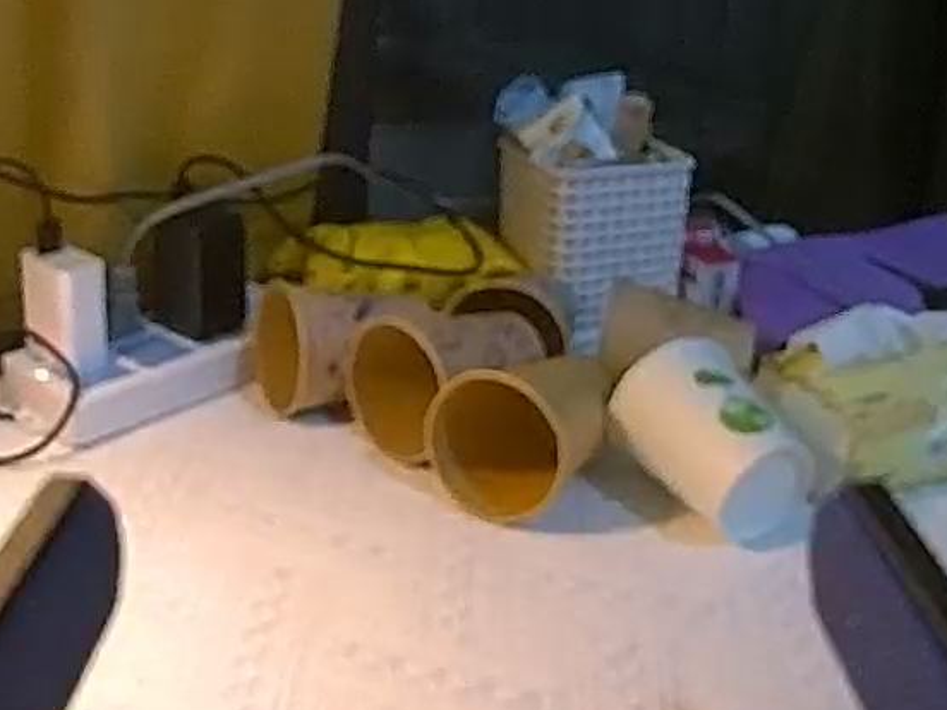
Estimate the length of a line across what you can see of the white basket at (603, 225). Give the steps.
Physical span ≈ 11.1 cm
Opposite edges: (507, 243), (681, 249)
Apparent span = √((681 − 507)² + (249 − 243)²) = 174 px
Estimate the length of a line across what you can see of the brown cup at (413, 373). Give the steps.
Physical span ≈ 8.2 cm
Opposite edges: (358, 423), (480, 314)
Apparent span = √((480 − 358)² + (423 − 314)²) = 164 px
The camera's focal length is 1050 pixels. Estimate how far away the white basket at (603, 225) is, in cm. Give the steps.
Distance = focal length × physical span / apparent span = 1050 × 11.1 / 174 = 67.0 cm
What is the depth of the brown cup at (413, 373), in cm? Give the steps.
Distance = focal length × physical span / apparent span = 1050 × 8.2 / 164 = 52.5 cm
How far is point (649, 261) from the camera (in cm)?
64.9
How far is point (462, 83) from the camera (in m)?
0.89
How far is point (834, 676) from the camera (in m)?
0.35
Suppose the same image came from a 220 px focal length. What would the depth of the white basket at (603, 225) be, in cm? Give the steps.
Distance = focal length × physical span / apparent span = 220 × 11.1 / 174 = 14.0 cm
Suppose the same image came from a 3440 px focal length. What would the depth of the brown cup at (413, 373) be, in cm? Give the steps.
Distance = focal length × physical span / apparent span = 3440 × 8.2 / 164 = 172.0 cm
